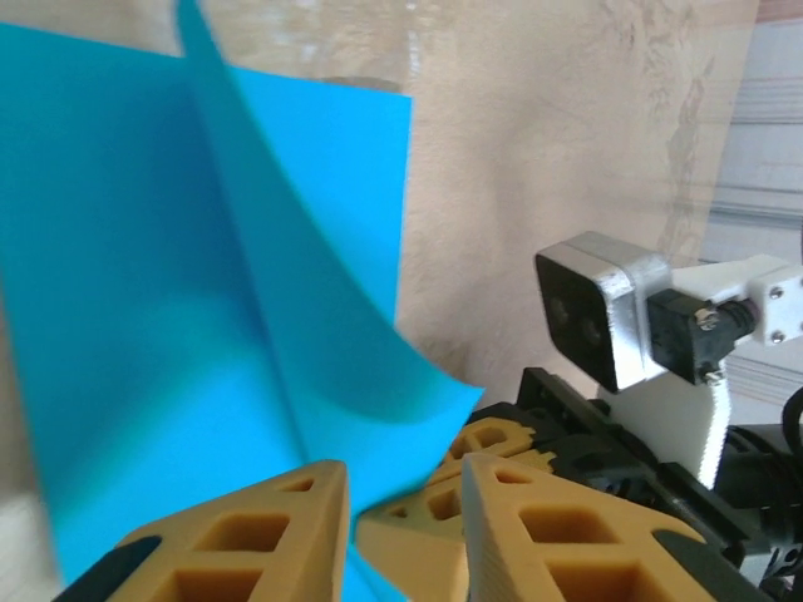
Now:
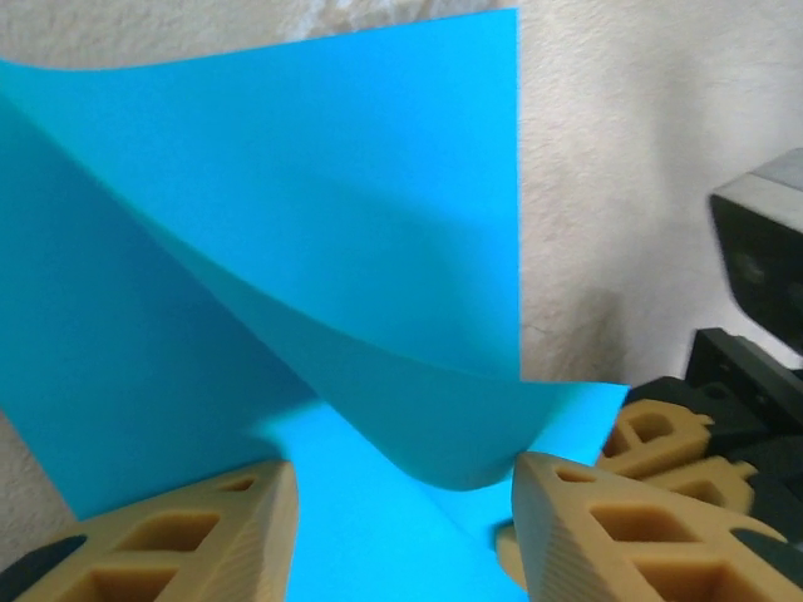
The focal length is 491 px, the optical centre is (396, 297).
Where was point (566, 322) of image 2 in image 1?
[438, 351]
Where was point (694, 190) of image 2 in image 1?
[525, 238]
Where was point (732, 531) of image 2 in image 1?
on the gripper
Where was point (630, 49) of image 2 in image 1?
[462, 151]
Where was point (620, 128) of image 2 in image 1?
[462, 205]
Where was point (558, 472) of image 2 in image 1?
on the gripper
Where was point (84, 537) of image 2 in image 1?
on the gripper
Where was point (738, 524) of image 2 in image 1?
on the gripper
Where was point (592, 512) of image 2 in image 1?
on the gripper
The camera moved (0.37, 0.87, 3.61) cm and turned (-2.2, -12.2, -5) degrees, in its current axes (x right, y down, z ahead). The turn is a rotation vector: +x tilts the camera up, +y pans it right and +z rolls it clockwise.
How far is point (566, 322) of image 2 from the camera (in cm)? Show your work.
Same point in image 1: (438, 351)
Lens distortion: small
Without the rotation = (438, 351) rotated by (2.2, 12.2, 5) degrees = (542, 342)
Disparity in x = 542 - 566 = -24 px
Pixels from centre = 542 - 396 = 146 px
Depth = (focal length * move right - pixels from centre * move ahead) / disparity = (491 * 0.37 - 146 * 3.61) / (-24) = (181.67 - 527.06) / (-24) = -345.39 / (-24) = 14.4 cm
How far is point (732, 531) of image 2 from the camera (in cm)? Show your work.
Same point in image 1: it moves with the camera, so can't triangulate
Depth ~ 6.2 cm
